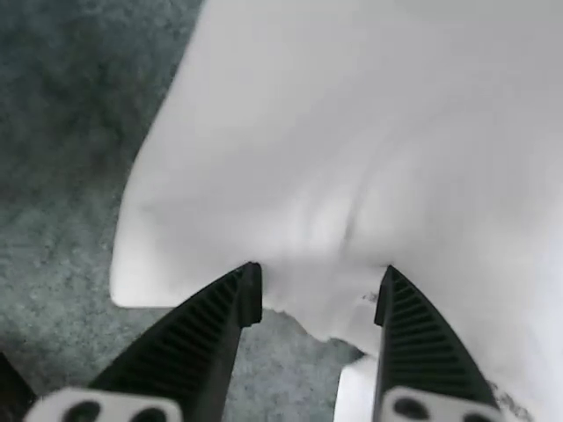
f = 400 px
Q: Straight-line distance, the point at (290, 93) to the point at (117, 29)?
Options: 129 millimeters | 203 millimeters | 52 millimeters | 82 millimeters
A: 52 millimeters
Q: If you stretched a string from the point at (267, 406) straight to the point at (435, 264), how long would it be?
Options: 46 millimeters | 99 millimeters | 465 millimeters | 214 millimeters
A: 99 millimeters
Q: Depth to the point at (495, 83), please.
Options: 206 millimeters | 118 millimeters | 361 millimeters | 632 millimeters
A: 118 millimeters
